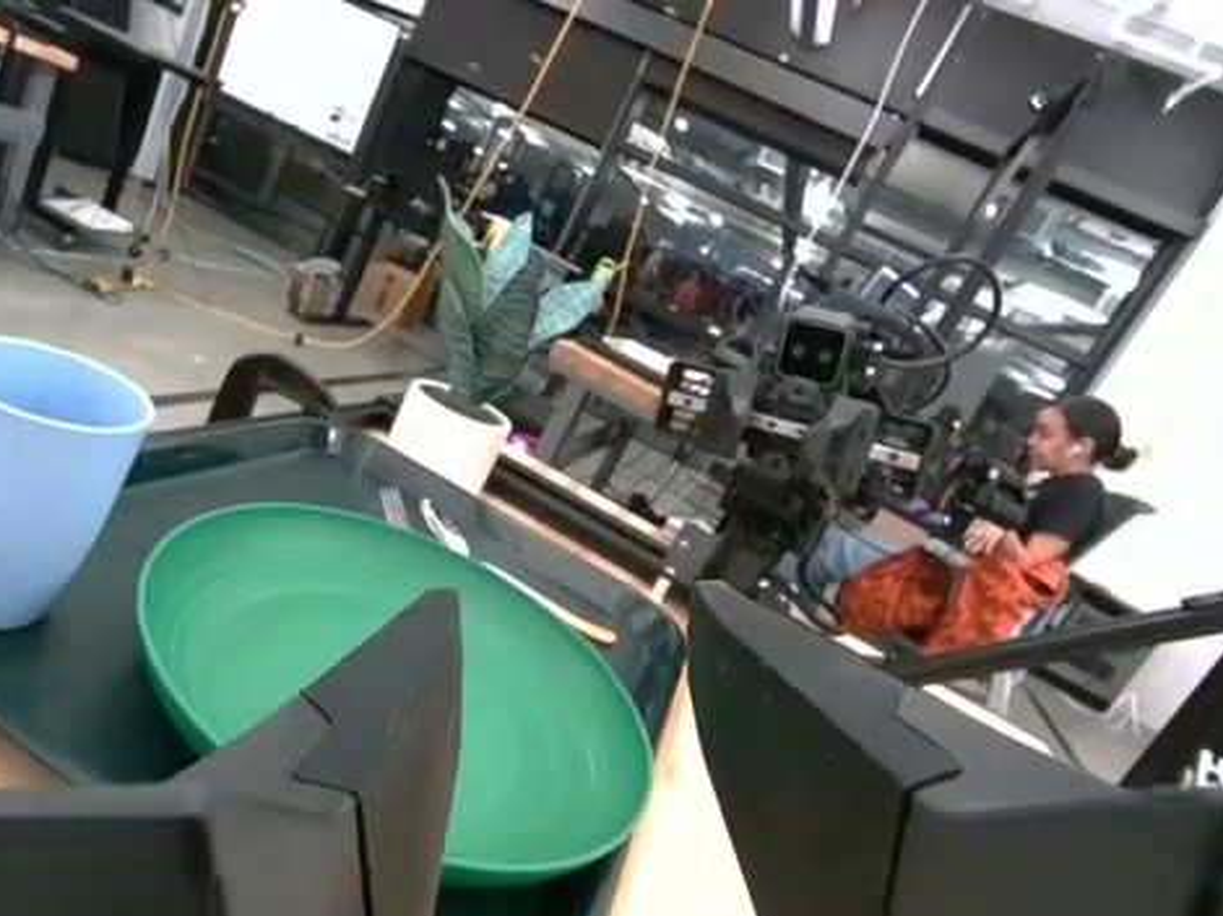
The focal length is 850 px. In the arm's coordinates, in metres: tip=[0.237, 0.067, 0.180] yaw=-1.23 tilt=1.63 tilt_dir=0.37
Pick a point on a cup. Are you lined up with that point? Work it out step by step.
Cup: pixel (9, 438)
Where the gripper would land if lowered straight down: below the picture
Error right in the picture ≈ -0.157 m
Error up in the picture ≈ 0.189 m
Picture right, in the arm's axes = (cos(yaw), sin(yaw)) = (cos(-1.23), sin(-1.23)) = (0.334, -0.942)
Picture up, in the arm's axes = (-sin(yaw), cos(yaw)) = (0.942, 0.334)
Move = error right · picture right + error up · picture up = -0.157 · (0.334, -0.942) + 0.189 · (0.942, 0.334) = (0.126, 0.211) m
Goal = tip + move = (0.237, 0.067) + (0.126, 0.211) = (0.363, 0.278) m
Length of the move = √(0.126² + 0.211²) = 0.246 m
Lined up (within 0.02 m)? 0.246 ≥ 0.02, so no
